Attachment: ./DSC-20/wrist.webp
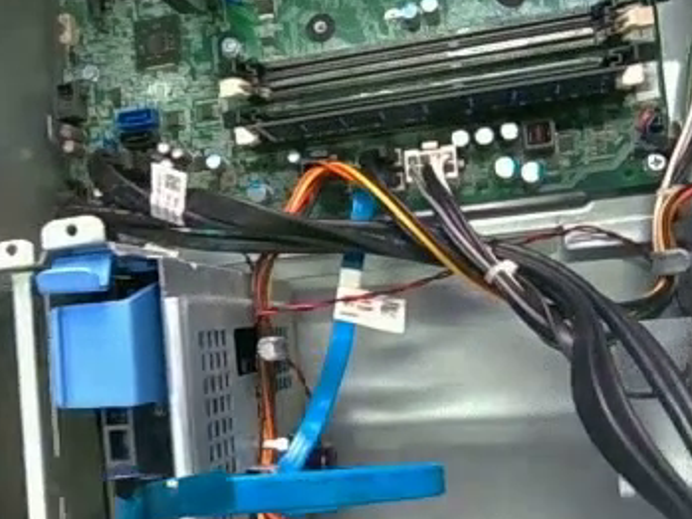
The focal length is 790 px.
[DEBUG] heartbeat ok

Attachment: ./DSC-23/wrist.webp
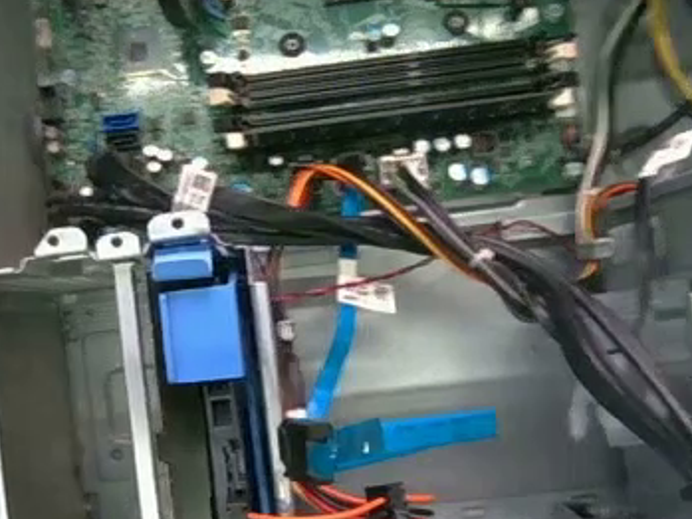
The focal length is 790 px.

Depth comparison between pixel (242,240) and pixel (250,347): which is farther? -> Pixel (242,240)
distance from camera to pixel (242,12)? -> 37 cm
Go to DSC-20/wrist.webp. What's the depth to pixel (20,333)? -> 19 cm
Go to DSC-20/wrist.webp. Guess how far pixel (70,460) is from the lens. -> 19 cm
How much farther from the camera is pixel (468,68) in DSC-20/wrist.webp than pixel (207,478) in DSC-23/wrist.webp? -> 9 cm
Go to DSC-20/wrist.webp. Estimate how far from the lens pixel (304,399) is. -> 30 cm
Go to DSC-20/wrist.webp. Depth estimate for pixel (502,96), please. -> 29 cm
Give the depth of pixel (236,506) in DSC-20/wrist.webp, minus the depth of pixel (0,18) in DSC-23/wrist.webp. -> -14 cm
